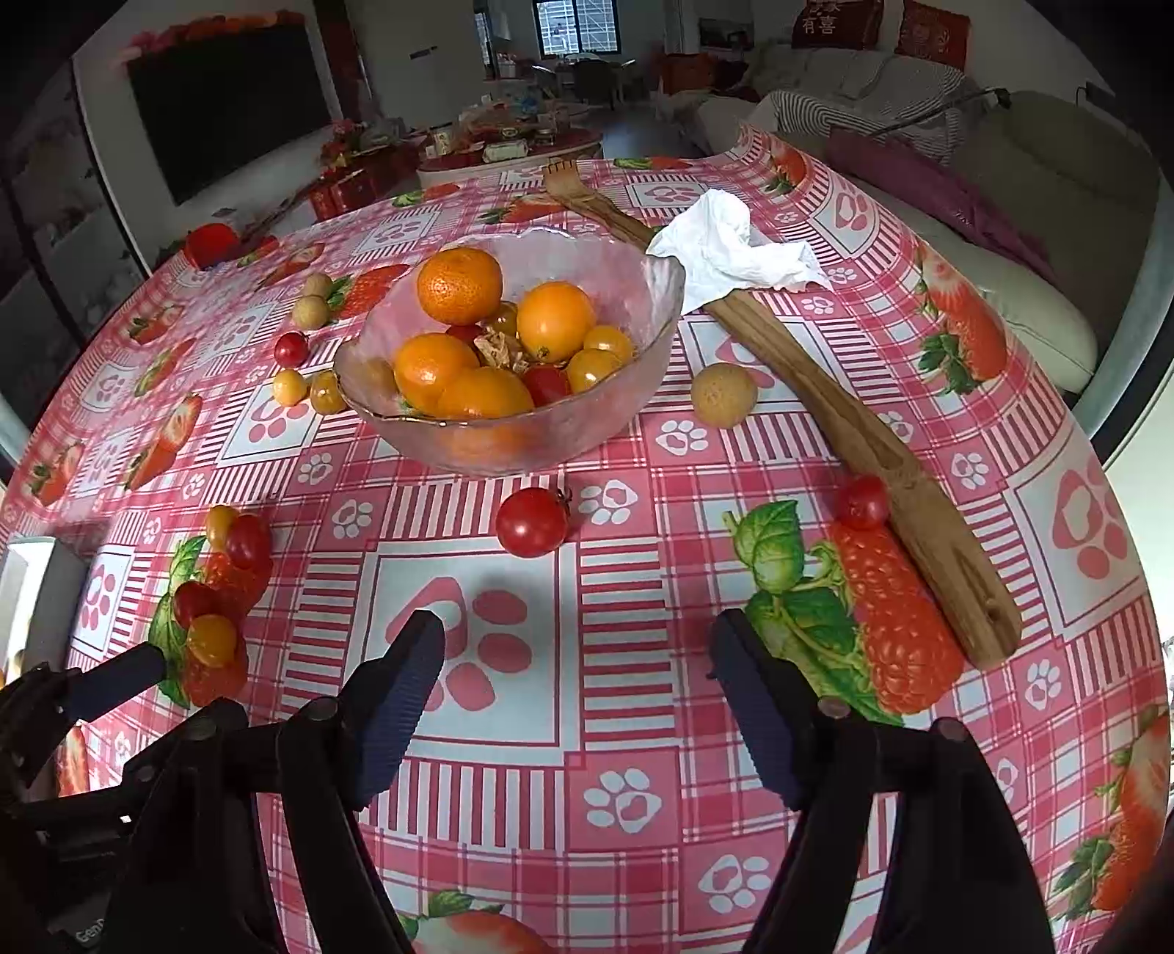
Test: the red cherry tomato at (532, 525) width greater than 1.1 centimetres? Return JSON.
=> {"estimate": true}
Given the long wooden stick and the white tissue, return the one closer to the camera. Return JSON.
=> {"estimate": "long wooden stick"}
